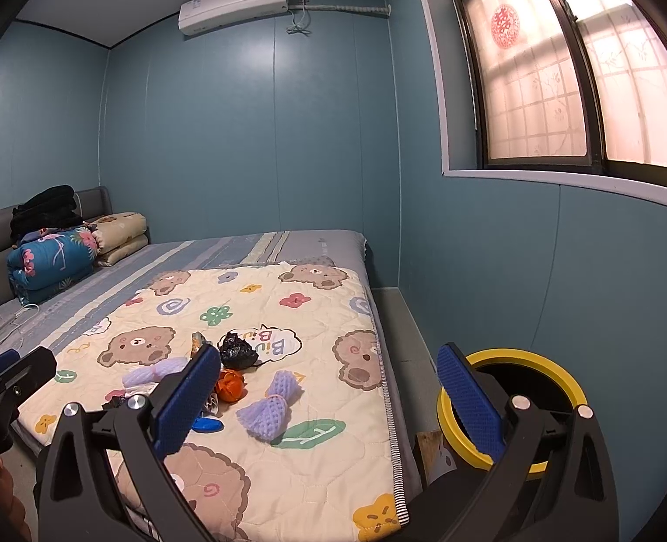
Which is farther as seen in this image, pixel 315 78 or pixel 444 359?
pixel 315 78

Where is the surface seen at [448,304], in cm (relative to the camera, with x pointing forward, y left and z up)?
(104.6, -47.8, -14.1)

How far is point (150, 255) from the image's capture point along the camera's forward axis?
1.552 m

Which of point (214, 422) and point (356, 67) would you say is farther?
point (356, 67)

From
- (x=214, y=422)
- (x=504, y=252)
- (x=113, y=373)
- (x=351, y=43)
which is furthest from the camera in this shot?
(x=351, y=43)

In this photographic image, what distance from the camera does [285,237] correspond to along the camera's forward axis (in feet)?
5.676

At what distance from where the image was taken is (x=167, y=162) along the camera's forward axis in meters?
1.745

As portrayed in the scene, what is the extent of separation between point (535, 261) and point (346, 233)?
4.423ft

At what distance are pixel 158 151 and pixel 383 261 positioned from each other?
2.047 metres

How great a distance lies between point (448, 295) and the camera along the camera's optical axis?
103.3cm

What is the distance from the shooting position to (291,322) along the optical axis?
25.22 inches

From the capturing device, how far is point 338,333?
0.582 meters

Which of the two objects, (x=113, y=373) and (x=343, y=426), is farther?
(x=113, y=373)

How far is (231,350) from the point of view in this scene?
0.486m

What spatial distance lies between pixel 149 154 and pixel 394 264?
222.2 centimetres

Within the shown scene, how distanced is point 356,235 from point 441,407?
150.8 cm

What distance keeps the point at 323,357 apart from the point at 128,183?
2.407 m

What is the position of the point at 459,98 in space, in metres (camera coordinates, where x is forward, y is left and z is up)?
(0.882, -0.543, 0.733)

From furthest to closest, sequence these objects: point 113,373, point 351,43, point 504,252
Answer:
point 351,43 > point 504,252 > point 113,373

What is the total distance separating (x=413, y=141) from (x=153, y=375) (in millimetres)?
1566

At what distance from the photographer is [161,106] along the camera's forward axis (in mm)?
1579

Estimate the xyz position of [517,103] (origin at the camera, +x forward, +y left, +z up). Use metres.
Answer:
(0.624, -0.633, 0.570)

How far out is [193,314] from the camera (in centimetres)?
69.2
